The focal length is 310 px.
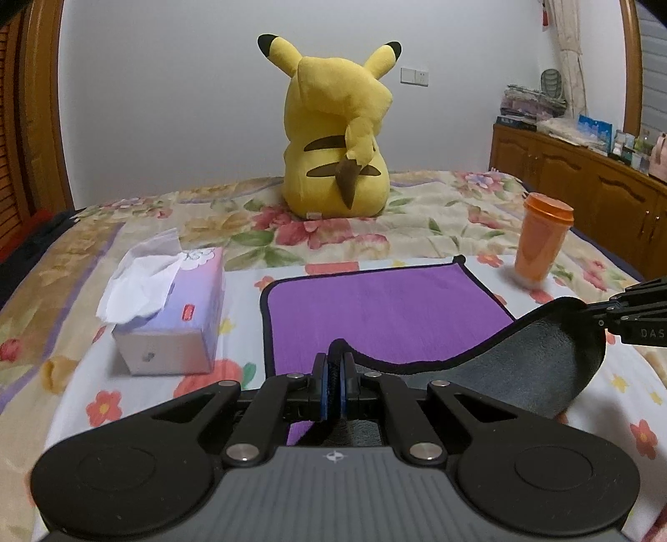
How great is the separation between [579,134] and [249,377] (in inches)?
69.45

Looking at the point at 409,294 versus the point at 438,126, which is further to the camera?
the point at 438,126

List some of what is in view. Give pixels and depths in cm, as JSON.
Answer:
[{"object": "yellow plush toy", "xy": [338, 134], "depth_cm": 56.4}, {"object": "tissue box", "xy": [167, 304], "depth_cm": 24.8}, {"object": "orange lidded cup", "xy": [540, 240], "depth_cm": 36.8}, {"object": "purple towel", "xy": [375, 309], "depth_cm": 35.1}, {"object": "wooden cabinet", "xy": [584, 184], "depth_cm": 105.4}]

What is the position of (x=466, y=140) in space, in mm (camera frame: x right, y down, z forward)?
(791, -912, 1632)

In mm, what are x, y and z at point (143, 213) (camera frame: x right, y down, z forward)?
(-480, -188, 642)

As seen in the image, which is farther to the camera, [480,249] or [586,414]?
[480,249]

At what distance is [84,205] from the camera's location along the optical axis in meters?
1.29

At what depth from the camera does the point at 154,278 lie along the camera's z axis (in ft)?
0.89

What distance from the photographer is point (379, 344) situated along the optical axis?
303 millimetres

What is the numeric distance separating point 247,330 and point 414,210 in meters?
0.52

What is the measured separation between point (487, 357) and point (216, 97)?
62.46 inches

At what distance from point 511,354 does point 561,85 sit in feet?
6.93

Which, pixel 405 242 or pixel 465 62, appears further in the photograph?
pixel 465 62

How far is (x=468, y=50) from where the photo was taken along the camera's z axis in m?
1.30

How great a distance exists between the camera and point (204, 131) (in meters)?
1.31

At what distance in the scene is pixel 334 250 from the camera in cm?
51.8

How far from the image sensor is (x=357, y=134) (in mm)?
533

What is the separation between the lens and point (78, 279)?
38.1 cm
